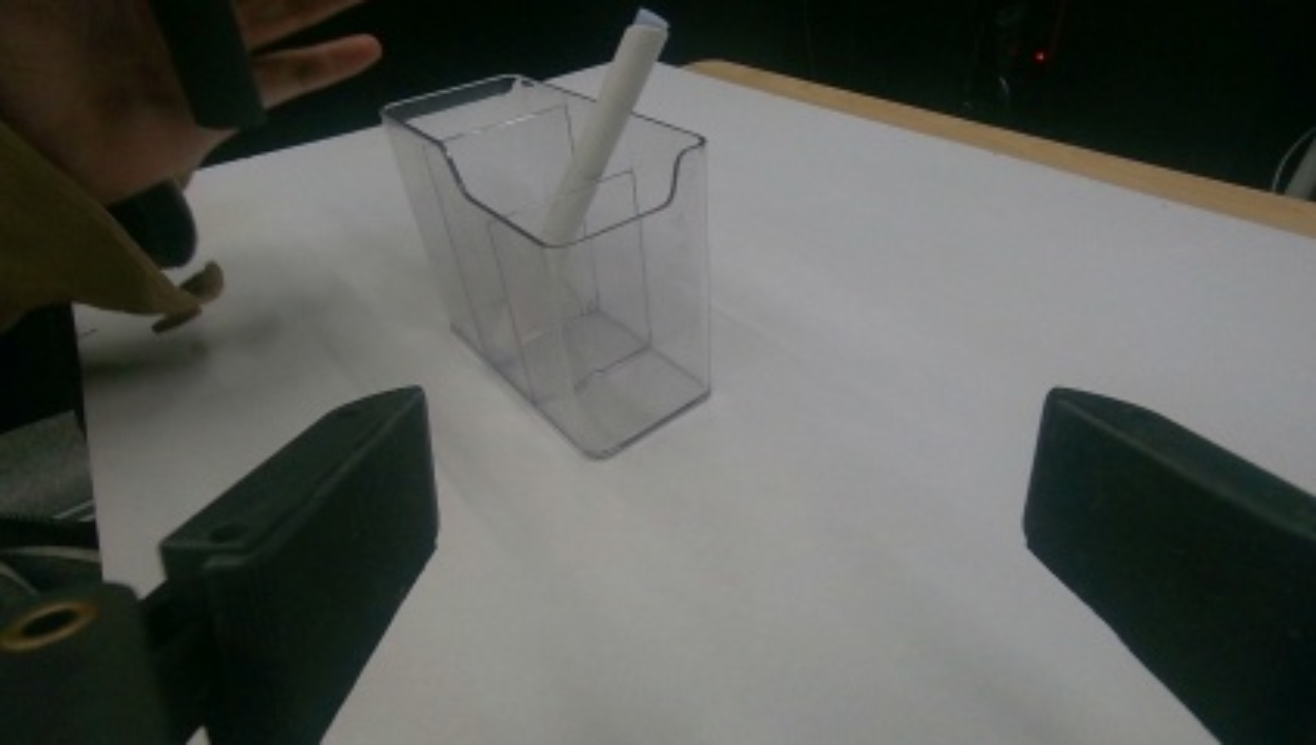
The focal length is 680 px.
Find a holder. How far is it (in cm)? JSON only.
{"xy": [622, 339], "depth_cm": 22.2}
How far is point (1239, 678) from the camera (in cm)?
6.4
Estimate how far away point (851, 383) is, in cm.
27.2
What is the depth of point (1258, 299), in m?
0.30
